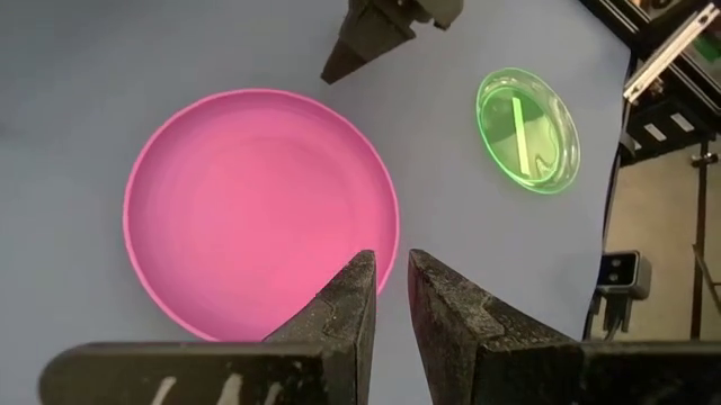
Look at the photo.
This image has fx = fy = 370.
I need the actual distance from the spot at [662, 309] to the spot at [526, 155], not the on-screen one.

They're about 2.018 metres apart.

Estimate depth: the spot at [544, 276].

Somewhere near 0.366 metres.

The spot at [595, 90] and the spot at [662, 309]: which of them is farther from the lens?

The spot at [662, 309] lies farther out.

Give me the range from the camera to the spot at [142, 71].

Somewhere near 0.271 metres.

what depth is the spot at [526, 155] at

0.408 metres from the camera.

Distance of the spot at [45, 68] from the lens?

Looks like 0.247 metres.

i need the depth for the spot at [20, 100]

0.236 metres.

